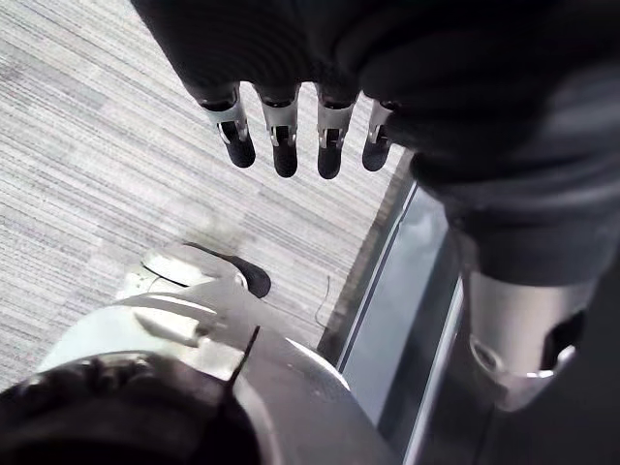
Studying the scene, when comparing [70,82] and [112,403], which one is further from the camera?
[70,82]

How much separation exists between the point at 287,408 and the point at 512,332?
7.9cm

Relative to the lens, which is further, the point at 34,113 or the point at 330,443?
the point at 34,113

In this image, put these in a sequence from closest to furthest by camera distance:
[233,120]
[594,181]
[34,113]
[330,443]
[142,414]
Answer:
[594,181], [142,414], [330,443], [233,120], [34,113]

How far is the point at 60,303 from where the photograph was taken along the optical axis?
50.2 cm

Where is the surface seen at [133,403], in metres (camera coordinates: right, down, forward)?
(-0.055, 0.048, 0.088)

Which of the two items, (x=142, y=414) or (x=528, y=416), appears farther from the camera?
(x=528, y=416)

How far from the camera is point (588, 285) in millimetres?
64

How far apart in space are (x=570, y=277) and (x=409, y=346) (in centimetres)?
52.2

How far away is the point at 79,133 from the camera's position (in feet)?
1.715

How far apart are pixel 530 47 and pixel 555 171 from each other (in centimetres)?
2.1

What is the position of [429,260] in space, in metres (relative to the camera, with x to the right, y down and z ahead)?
(0.212, 0.037, 0.570)

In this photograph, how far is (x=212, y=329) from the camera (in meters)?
0.139

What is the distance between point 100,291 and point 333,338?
0.450m

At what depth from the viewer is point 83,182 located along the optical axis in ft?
1.709

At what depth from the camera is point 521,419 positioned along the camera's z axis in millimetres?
545

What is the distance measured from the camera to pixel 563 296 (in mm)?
65

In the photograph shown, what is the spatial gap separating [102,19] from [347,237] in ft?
2.056

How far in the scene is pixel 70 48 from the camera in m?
0.526

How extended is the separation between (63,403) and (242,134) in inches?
5.03

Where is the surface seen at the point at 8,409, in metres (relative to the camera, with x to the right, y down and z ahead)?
(-0.086, 0.046, 0.080)

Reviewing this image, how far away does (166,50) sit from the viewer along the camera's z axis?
85 mm

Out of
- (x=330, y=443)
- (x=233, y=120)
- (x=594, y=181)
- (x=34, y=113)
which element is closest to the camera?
(x=594, y=181)
